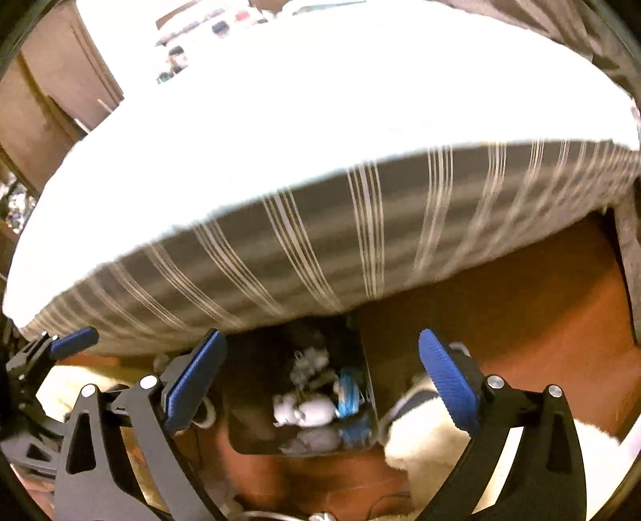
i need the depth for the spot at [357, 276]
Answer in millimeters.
173
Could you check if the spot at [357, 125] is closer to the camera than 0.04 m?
No.
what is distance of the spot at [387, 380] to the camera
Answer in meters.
0.433
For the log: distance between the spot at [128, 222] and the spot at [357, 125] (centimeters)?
13.4
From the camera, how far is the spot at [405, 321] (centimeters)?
48.5
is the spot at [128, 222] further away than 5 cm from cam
Yes.
